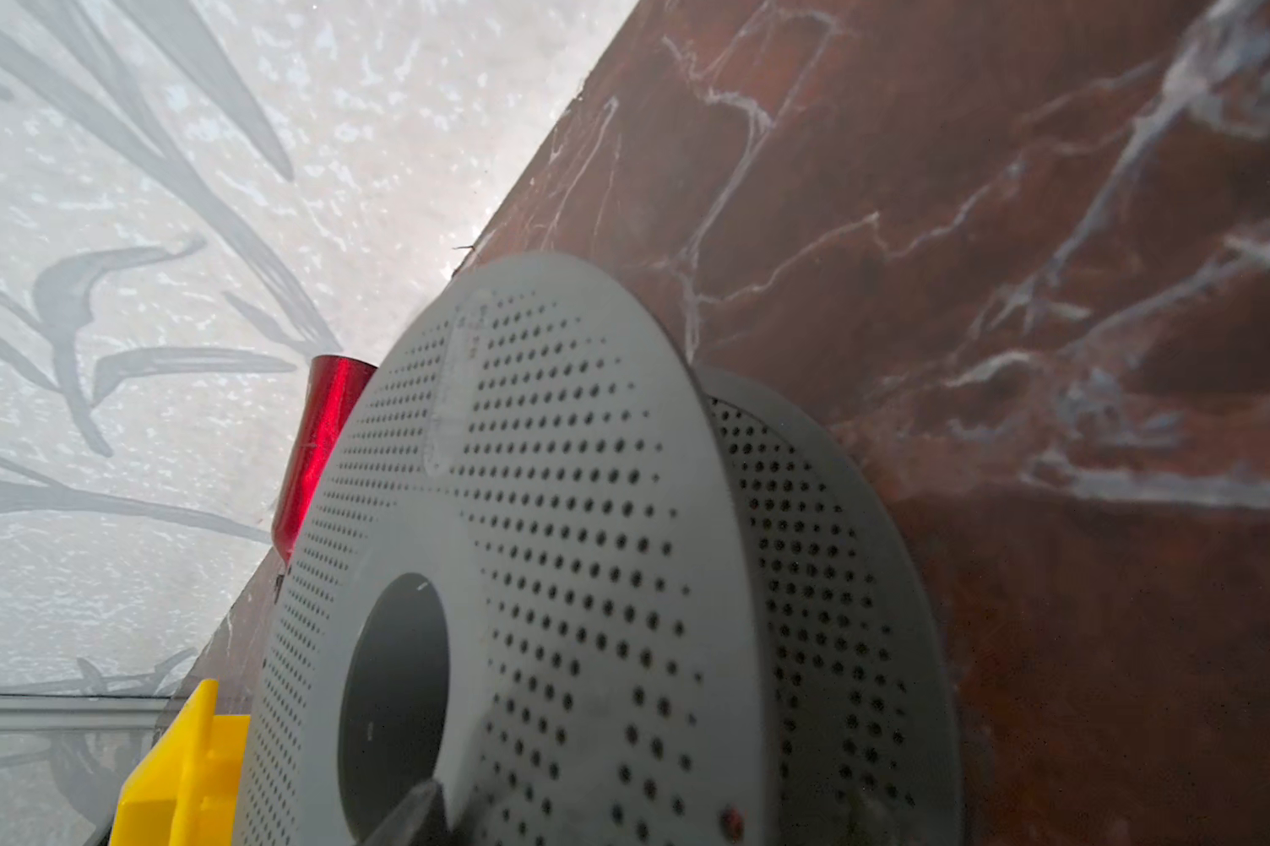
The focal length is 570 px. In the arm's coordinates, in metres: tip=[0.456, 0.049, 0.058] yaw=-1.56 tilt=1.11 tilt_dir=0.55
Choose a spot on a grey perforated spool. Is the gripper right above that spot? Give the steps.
Grey perforated spool: pixel (592, 497)
Where the gripper would land: (630, 808)
Offset right in the picture ≈ 0.011 m (as if seen from straight overhead; perspective puts the point's pixel left of the landing spot)
Offset up in the picture ≈ 0.043 m
Picture right, in the arm's axes = (cos(yaw), sin(yaw)) = (cos(-1.56), sin(-1.56)) = (0.011, -1.000)
Picture up, in the arm's axes = (-sin(yaw), cos(yaw)) = (1.000, 0.011)
Move = offset right × picture right + offset up × picture up = 0.011 × (0.011, -1.000) + 0.043 × (1.000, 0.011) = (0.043, -0.011) m
Goal = tip + move = (0.456, 0.049) + (0.043, -0.011) = (0.499, 0.038) m
Length of the move = √(0.043² + (-0.011)²) = 0.044 m
Lined up (within 0.02 m)? 0.044 ≥ 0.02, so no
